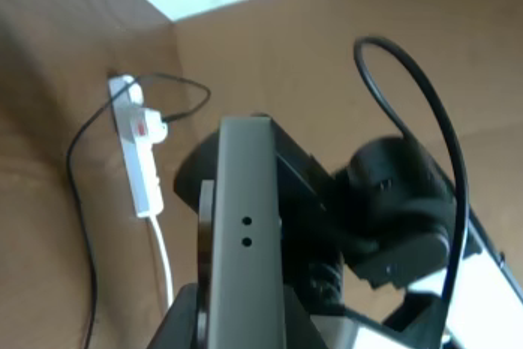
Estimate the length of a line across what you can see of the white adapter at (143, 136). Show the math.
Physical span ≈ 20.8 cm
Endpoints: (130, 77), (161, 211)
Span in the image = √((161 - 130)² + (211 - 77)²) = 138 px
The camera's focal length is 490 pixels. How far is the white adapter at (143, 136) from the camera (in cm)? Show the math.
Depth = focal length · physical span / span in the image = 490 · 20.8 / 138 = 73.9 cm
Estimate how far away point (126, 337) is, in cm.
59.5
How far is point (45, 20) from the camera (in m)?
0.579
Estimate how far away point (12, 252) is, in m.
0.427
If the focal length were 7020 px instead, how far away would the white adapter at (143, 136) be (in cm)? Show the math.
Depth = focal length · physical span / span in the image = 7020 · 20.8 / 138 = 1058.1 cm
